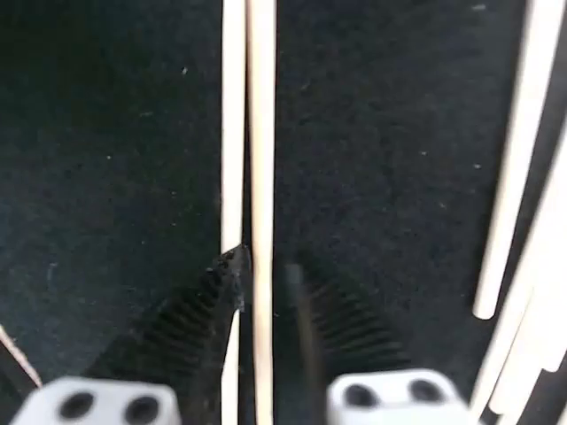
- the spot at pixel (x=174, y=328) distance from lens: 9.5 centimetres
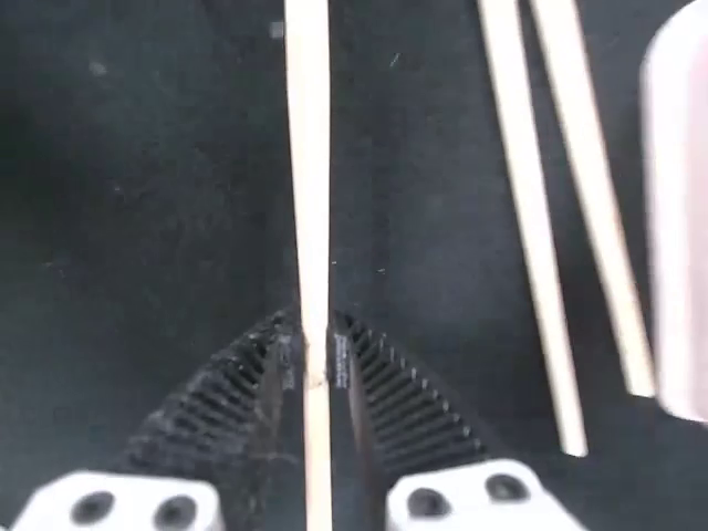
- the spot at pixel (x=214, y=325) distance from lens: 16.4 centimetres
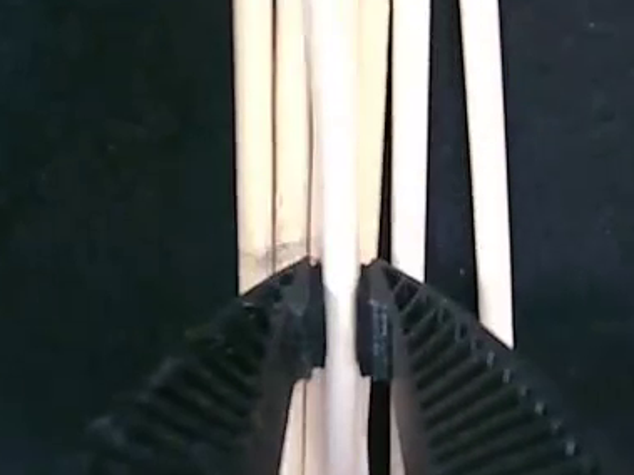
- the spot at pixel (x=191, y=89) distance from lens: 12.5 centimetres
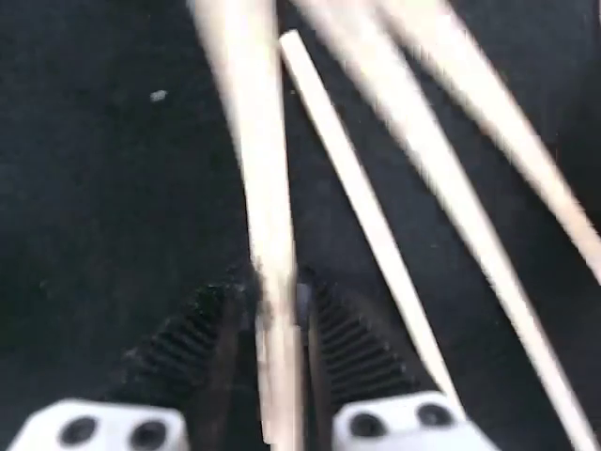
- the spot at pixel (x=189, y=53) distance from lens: 10.4 centimetres
